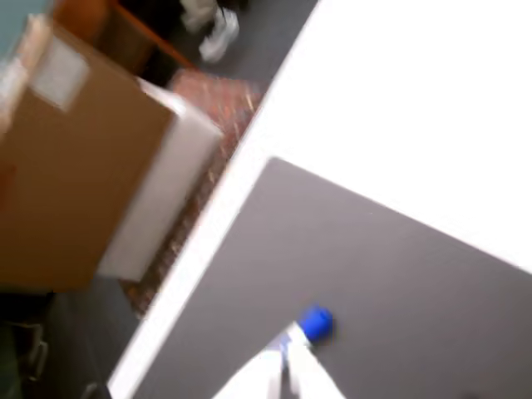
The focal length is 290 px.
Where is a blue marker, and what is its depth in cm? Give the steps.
Pixel: (314, 322)
Edge pixels: (292, 324), (310, 345)
Apparent span = √((310 - 292)² + (345 - 324)²) = 28 px
Physical span ≈ 2.5 cm
Distance from the camera = focal length × physical span / apparent span = 290 × 2.5 / 28 = 25.9 cm
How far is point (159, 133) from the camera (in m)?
0.682
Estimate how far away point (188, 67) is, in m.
1.640
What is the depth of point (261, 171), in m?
0.354
